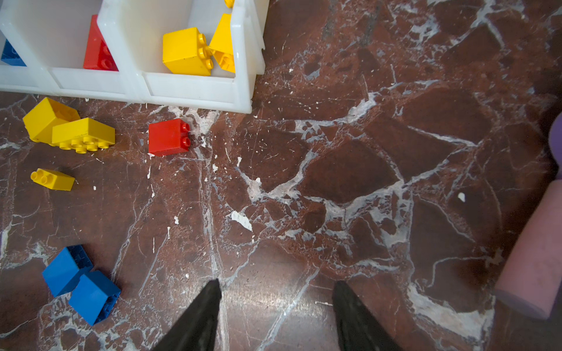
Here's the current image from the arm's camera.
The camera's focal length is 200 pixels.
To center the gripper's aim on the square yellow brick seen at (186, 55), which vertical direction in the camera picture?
up

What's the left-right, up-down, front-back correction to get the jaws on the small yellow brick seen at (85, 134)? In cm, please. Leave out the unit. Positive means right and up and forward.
-20, +3, +15

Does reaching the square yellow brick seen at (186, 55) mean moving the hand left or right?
left

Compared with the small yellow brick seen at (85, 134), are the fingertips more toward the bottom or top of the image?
bottom

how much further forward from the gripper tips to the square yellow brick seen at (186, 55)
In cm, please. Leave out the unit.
17

